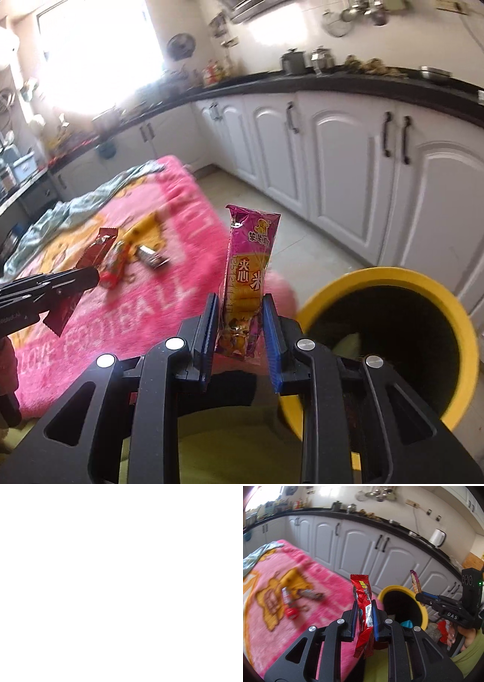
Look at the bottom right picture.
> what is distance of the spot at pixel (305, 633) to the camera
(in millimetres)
About 56 millimetres.
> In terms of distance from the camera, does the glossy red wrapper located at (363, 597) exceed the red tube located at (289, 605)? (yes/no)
No.
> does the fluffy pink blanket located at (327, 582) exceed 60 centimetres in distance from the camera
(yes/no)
No.
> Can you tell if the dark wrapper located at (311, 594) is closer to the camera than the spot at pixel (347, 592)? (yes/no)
Yes.
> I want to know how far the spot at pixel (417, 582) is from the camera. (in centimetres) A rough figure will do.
About 19 centimetres.
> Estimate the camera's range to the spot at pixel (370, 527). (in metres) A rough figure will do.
About 0.62 metres.
